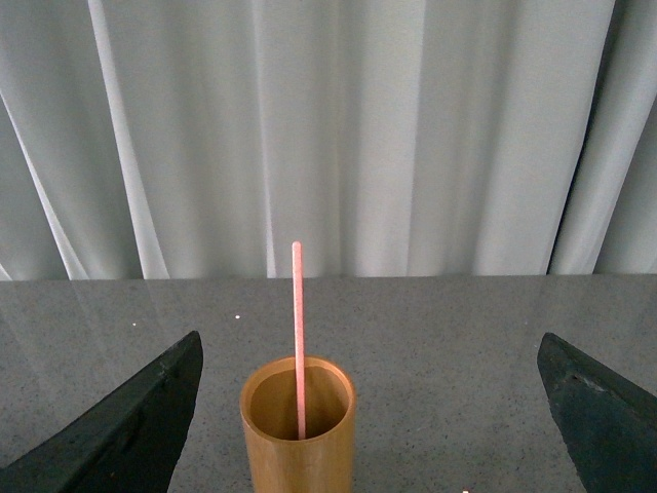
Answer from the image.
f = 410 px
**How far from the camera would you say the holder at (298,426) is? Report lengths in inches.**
13.2

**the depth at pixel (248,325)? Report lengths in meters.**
0.560

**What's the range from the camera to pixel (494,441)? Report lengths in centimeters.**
40.2

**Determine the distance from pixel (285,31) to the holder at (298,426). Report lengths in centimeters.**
42.6

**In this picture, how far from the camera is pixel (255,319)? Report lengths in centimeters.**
56.9

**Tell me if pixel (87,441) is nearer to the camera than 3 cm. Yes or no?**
No.

